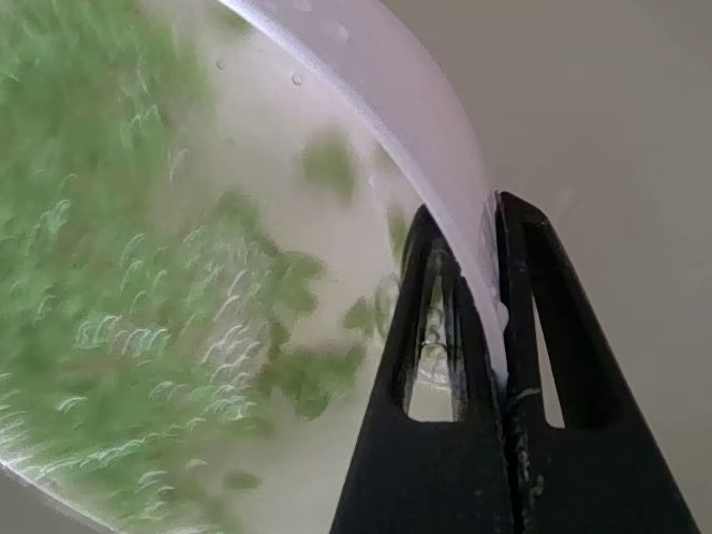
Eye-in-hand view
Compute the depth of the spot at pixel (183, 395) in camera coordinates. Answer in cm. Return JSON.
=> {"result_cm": 17.8}
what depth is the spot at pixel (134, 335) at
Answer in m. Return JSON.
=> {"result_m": 0.176}
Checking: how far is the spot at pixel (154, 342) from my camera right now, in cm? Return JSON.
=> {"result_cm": 17.7}
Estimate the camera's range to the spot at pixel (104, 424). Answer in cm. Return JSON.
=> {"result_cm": 17.8}
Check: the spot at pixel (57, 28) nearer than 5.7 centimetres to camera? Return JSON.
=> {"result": false}
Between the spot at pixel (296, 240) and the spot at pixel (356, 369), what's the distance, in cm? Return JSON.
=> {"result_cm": 3.4}
